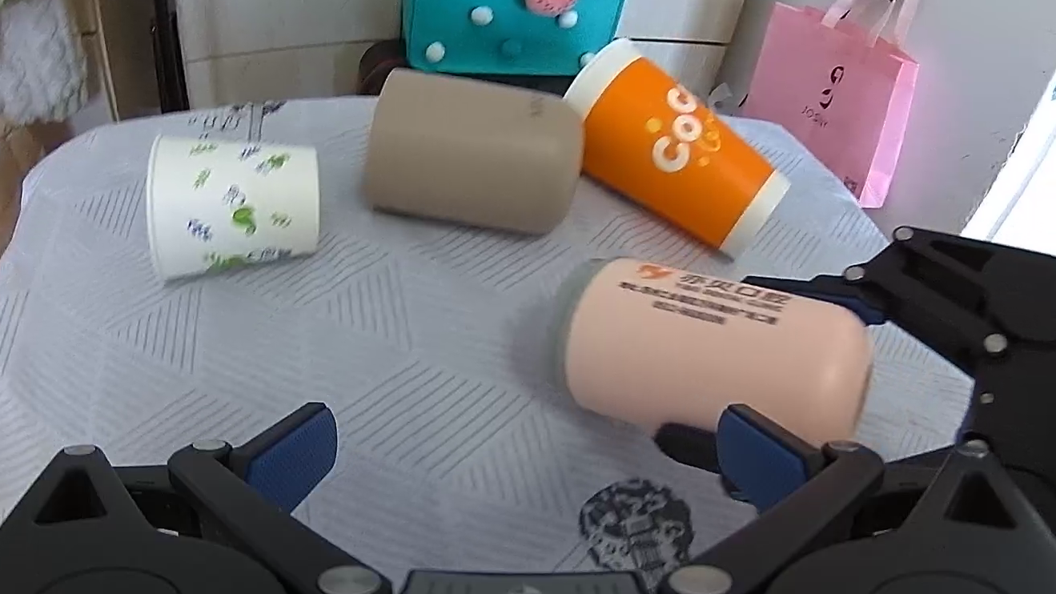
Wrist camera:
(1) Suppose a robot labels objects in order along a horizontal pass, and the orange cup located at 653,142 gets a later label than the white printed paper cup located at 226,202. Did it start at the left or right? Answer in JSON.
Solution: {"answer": "left"}
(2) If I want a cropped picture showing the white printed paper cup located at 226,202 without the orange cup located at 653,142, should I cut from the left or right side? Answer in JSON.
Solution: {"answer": "right"}
